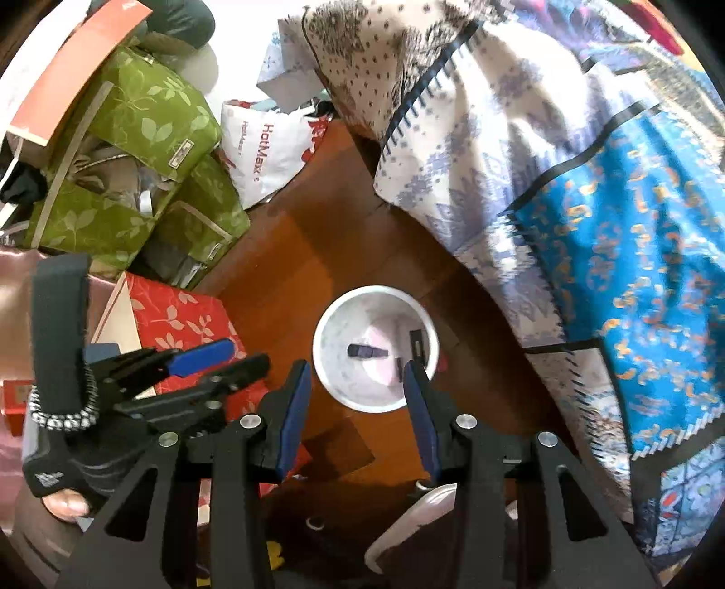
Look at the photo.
what's the gap in depth from the surface at (534, 461) to the surface at (566, 243)
A) 41 millimeters
B) 87 millimeters
C) 20 millimeters
=> B
What's the straight distance from the surface at (566, 243) over to the surface at (326, 306)?
A) 257 millimeters
B) 546 millimeters
=> B
Please report the distance between the lens and the surface at (529, 317).
A) 2113 millimeters
B) 207 millimeters
C) 448 millimeters
D) 973 millimeters
=> B
am i right that the surface at (462, 353) is further from camera than the surface at (587, 311)
A) Yes
B) No
=> A
What's the distance to the surface at (417, 299) from the camera position?
A) 1001 millimeters
B) 340 millimeters
C) 583 millimeters
=> C
Estimate depth: the surface at (326, 306).
A) 647 millimeters
B) 315 millimeters
C) 74 millimeters
D) 153 millimeters
=> A
